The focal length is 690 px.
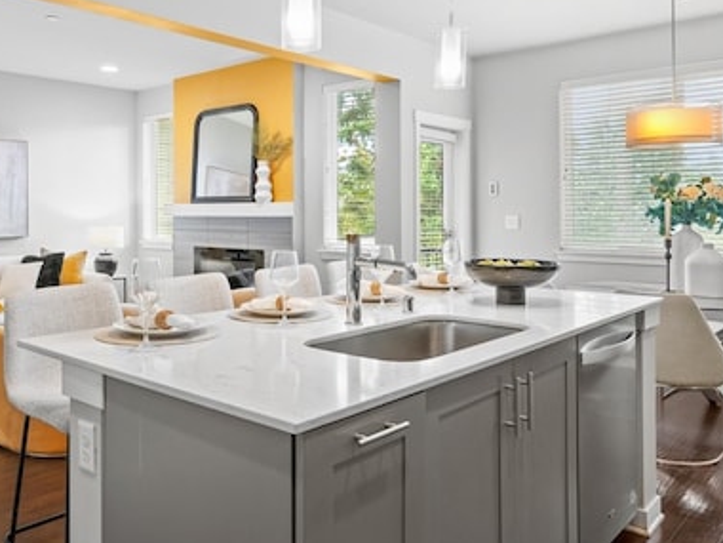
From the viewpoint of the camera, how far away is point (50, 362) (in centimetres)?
233

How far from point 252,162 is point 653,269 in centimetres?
350

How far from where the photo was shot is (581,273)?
5801 millimetres

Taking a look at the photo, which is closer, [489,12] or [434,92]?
[489,12]

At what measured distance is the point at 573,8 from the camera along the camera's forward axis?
15.5 ft

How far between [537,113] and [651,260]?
1.50m

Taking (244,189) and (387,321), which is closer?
(387,321)

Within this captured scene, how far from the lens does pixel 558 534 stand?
225cm

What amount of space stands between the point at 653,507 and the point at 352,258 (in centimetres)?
167

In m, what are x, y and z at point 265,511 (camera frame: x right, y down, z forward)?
(-0.18, 0.45, 1.33)

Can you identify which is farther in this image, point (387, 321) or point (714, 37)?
point (714, 37)

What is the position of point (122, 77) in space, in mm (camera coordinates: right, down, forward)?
(-2559, -2077, 7039)

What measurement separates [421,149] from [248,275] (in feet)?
6.50

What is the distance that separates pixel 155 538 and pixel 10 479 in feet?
6.80

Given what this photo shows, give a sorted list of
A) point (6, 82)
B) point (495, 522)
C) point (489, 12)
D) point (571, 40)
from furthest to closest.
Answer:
1. point (6, 82)
2. point (571, 40)
3. point (489, 12)
4. point (495, 522)

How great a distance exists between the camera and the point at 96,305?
7.77 ft

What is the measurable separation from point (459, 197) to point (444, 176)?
0.77ft

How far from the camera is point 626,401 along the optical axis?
272 cm

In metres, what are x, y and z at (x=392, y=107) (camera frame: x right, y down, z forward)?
(0.24, -1.29, 5.34)

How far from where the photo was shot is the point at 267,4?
13.5 ft

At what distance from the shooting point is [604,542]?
102 inches

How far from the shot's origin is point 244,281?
622 cm

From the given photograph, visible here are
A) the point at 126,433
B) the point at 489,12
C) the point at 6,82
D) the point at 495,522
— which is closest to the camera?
the point at 126,433
